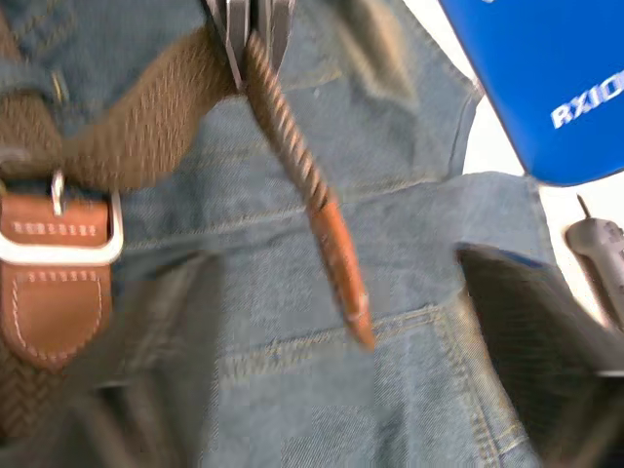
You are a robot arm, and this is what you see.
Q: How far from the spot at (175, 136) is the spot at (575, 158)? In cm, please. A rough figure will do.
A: The distance is about 41 cm.
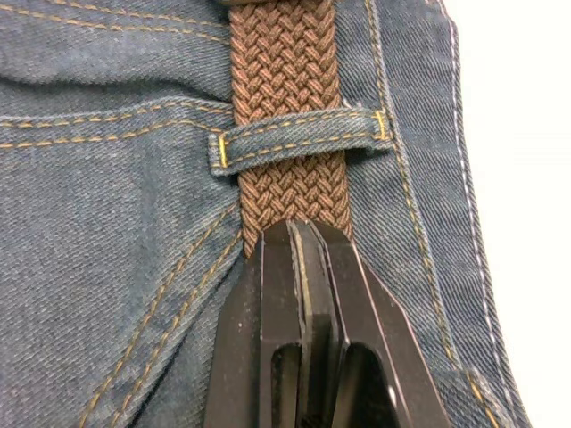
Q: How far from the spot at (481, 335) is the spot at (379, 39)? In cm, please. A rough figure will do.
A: The distance is about 9 cm.
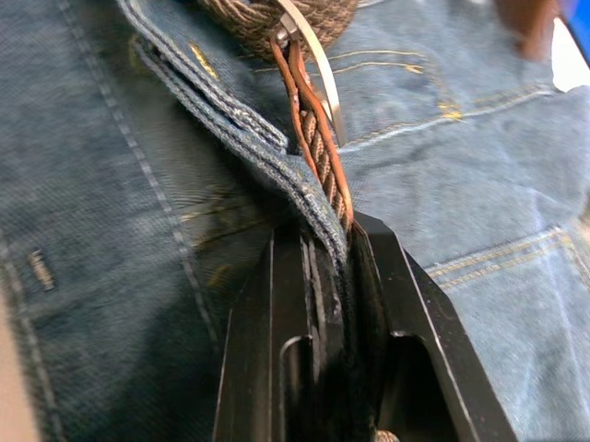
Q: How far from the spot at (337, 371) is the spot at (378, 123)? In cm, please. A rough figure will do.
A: The distance is about 9 cm.
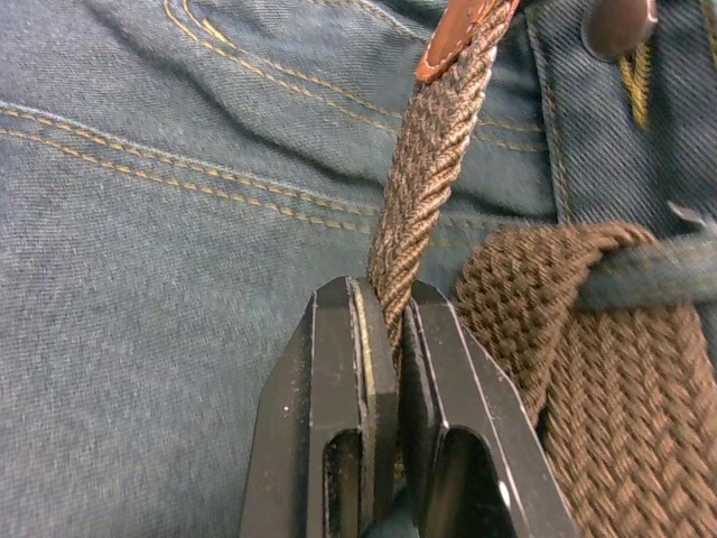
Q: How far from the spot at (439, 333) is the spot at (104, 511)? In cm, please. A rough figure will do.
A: The distance is about 8 cm.
